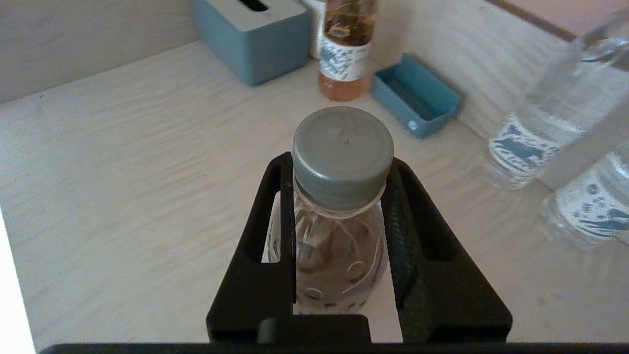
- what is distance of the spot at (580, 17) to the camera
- roughly 29.9 cm
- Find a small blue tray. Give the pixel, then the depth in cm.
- (415, 96), 44.6 cm
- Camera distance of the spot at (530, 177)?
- roughly 34.7 cm
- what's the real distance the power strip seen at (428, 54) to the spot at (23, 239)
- I don't see any power strip in this image.
